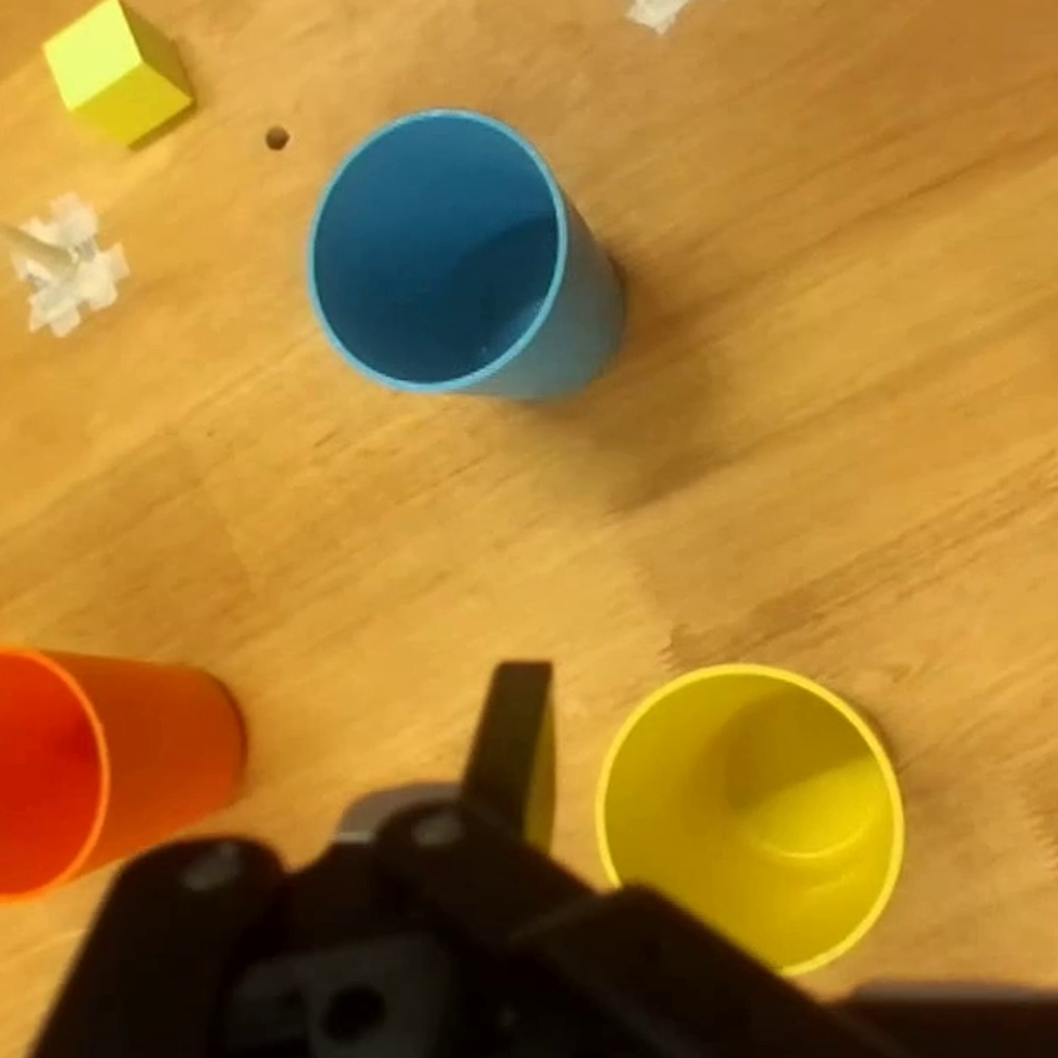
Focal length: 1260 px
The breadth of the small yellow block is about 1.7 in.
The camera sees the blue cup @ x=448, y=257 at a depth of 15.9 in.
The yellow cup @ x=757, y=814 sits 15.6 in from the camera.
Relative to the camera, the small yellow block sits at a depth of 17.3 in.
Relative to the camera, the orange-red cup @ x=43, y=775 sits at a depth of 16.9 in.
